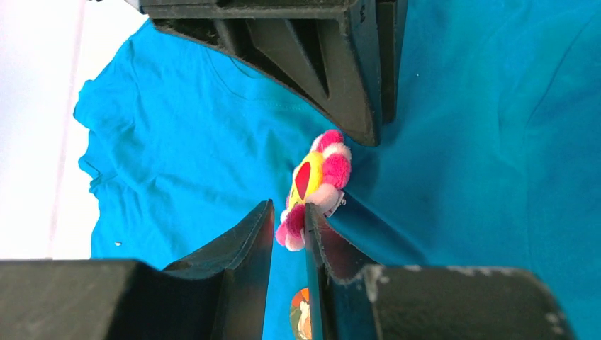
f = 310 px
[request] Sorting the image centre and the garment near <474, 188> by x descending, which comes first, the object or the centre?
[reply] The object.
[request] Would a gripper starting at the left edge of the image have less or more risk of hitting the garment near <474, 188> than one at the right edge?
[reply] Less.
